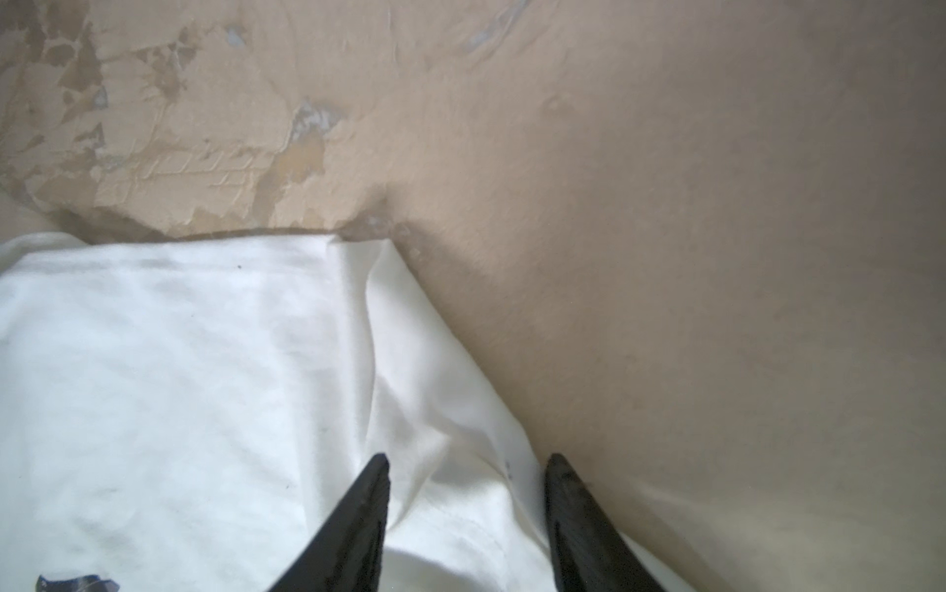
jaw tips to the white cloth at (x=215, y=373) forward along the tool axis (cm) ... 5
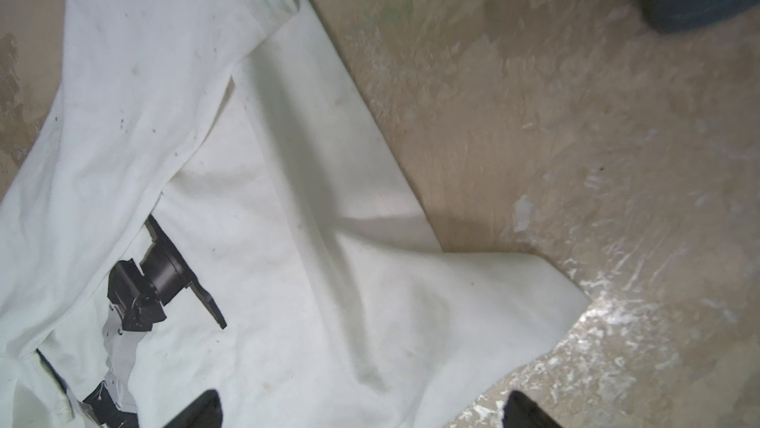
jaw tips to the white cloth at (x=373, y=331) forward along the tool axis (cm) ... 7
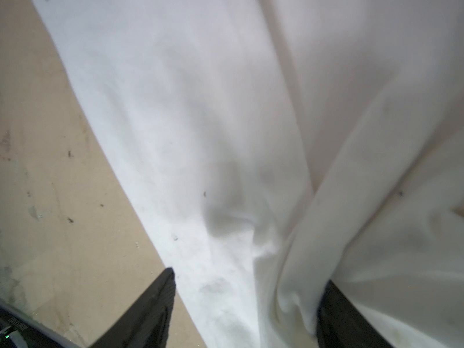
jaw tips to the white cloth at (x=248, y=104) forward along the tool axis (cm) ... 3
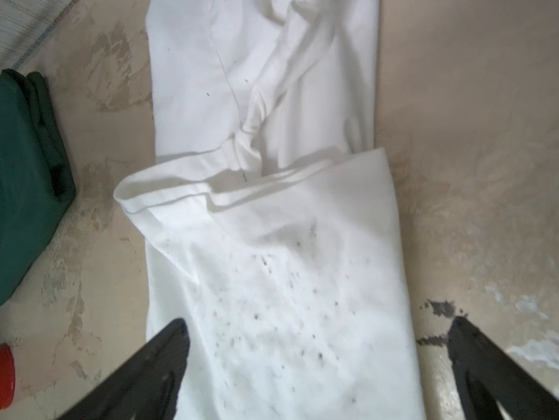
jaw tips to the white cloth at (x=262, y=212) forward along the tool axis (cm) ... 9
